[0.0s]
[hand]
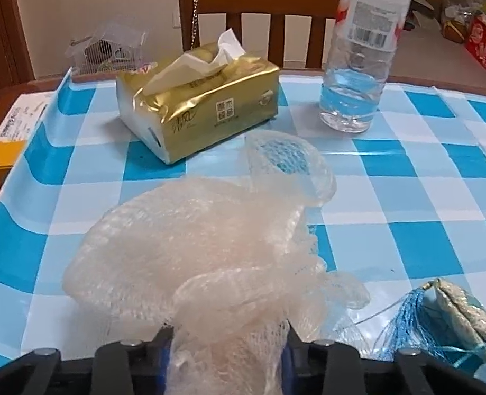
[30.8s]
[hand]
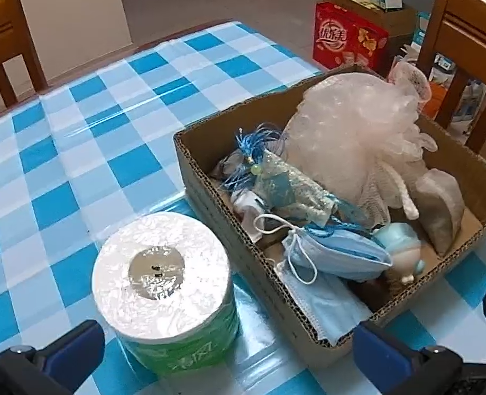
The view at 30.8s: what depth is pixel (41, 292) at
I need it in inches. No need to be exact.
about 14 inches

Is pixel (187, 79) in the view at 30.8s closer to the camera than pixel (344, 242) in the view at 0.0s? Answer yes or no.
no

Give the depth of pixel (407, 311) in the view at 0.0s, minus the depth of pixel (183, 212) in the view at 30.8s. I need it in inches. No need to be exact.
-7 inches

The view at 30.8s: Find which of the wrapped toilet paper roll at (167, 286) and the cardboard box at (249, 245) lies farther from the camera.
the cardboard box

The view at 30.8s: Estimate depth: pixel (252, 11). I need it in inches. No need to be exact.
about 100 inches

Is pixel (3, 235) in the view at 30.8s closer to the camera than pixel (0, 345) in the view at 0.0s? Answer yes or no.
no

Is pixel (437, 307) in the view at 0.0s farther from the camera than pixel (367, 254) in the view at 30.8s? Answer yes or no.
no

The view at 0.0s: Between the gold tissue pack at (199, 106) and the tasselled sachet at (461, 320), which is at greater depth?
the gold tissue pack

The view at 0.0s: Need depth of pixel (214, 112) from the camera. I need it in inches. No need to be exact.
about 14 inches

